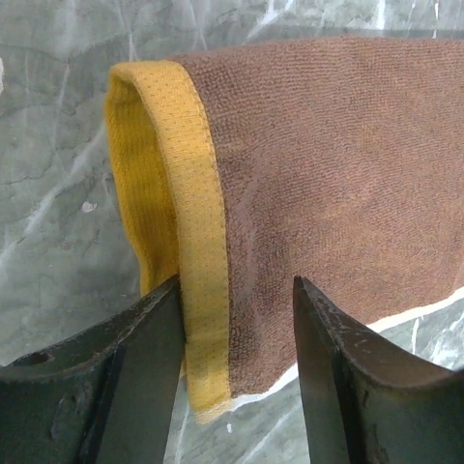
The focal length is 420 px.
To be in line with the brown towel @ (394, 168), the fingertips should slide 66 mm right.
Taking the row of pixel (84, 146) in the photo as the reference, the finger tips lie below it.
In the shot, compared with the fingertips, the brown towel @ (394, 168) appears higher.
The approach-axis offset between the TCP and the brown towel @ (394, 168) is 58 mm.
